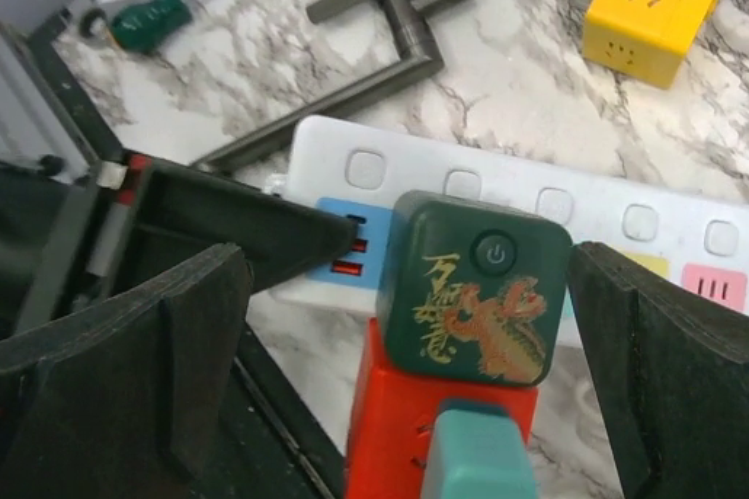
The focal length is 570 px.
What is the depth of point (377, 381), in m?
0.189
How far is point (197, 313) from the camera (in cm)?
11.6
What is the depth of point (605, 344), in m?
0.121
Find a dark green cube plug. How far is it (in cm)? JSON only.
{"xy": [474, 272], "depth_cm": 18.1}
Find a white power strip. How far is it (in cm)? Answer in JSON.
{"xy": [733, 253], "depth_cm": 26.9}
